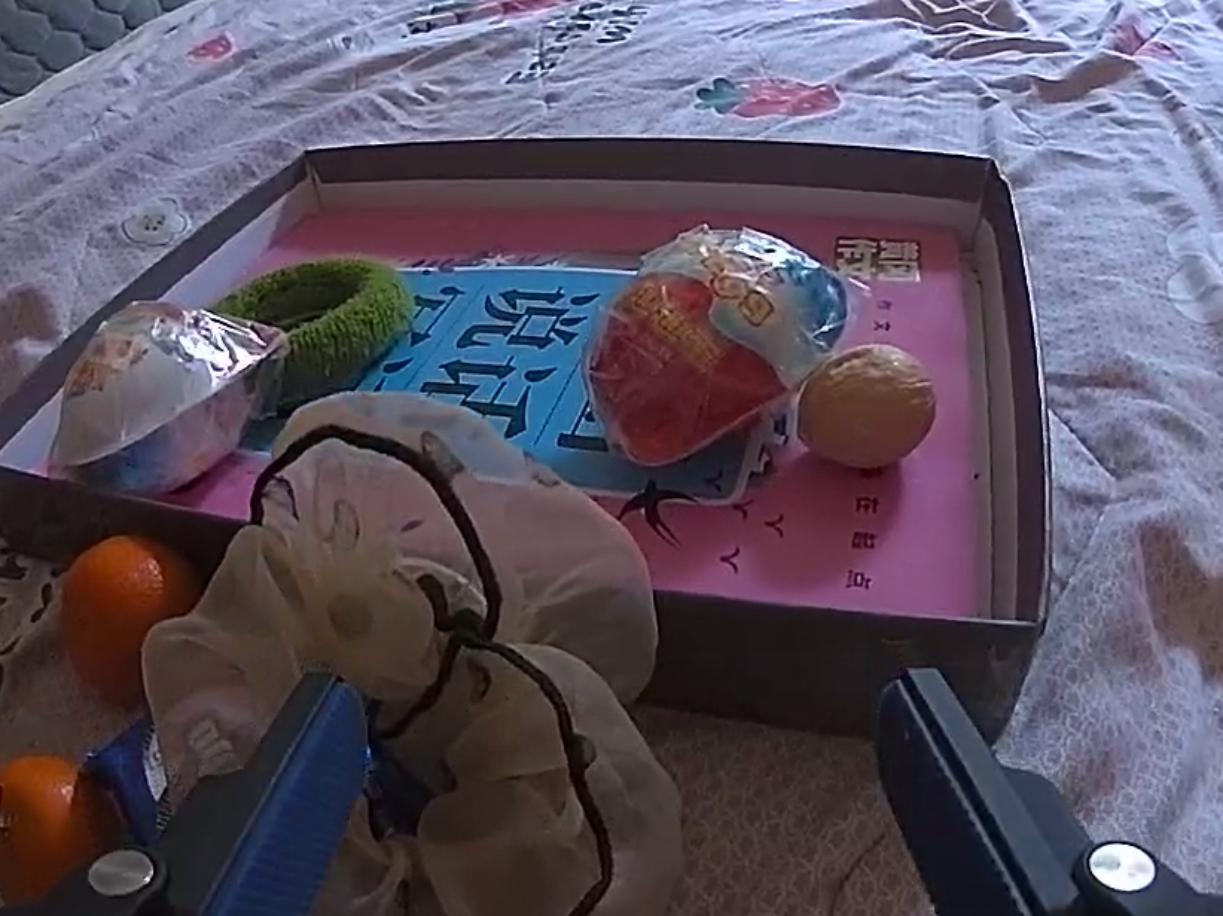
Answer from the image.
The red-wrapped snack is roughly 4.6 cm across.
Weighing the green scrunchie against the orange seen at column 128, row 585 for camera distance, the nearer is the orange.
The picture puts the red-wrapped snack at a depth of 21.3 cm.
